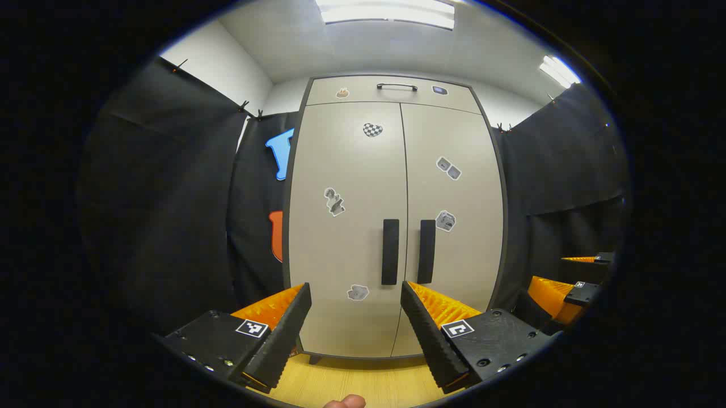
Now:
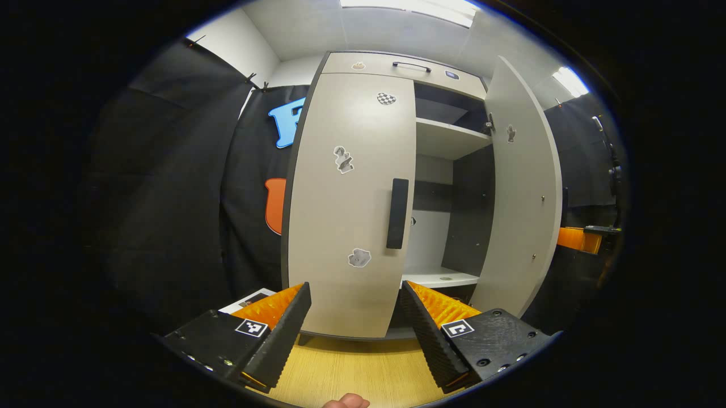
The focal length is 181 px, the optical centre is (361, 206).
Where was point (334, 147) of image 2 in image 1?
[325, 189]
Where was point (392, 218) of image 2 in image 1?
[386, 256]
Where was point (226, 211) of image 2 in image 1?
[233, 242]
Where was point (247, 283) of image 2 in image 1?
hidden
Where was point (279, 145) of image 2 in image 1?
[279, 177]
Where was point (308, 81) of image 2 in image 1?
[298, 110]
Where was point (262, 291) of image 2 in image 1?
hidden
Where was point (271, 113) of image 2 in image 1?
[268, 144]
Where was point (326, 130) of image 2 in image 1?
[315, 169]
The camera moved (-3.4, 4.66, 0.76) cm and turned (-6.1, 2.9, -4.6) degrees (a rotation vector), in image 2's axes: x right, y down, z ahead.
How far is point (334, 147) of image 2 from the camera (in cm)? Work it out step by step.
Match in image 1: (325, 189)
Lens distortion: too large to triangulate
Depth by eye ≈ 34.4 cm
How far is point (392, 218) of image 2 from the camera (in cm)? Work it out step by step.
Match in image 1: (386, 256)
Lens distortion: too large to triangulate
Depth by eye ≈ 31.9 cm
